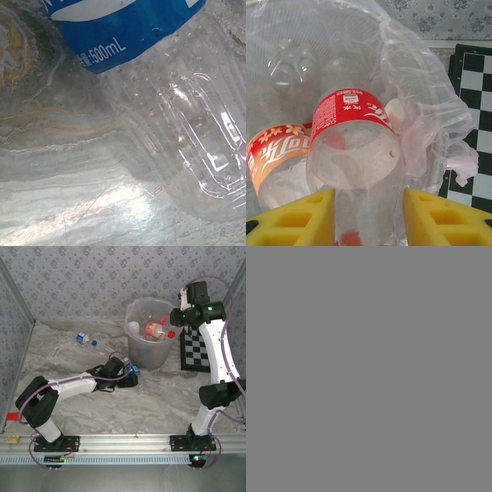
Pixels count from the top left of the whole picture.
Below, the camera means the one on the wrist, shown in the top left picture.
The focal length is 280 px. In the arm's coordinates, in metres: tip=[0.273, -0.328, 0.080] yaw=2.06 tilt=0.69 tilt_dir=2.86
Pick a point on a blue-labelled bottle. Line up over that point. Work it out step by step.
Blue-labelled bottle: at (127, 25)
Where the gripper would land: (67, 160)
Offset right in the image ≈ 0.003 m
Offset up in the image ≈ 0.059 m
Image right, in the arm's axes = (cos(yaw), sin(yaw)) = (cos(2.06), sin(2.06)) = (-0.470, 0.883)
Image up, in the arm's axes = (-sin(yaw), cos(yaw)) = (-0.883, -0.470)
Move = offset right × image right + offset up × image up = 0.003 × (-0.470, 0.883) + 0.059 × (-0.883, -0.470) = (-0.054, -0.025) m
Target = tip + move = (0.273, -0.328) + (-0.054, -0.025) = (0.219, -0.353) m
Distance to move = √((-0.054)² + (-0.025)²) = 0.060 m
Already lined up (within 0.02 m)? 0.060 ≥ 0.02, so no
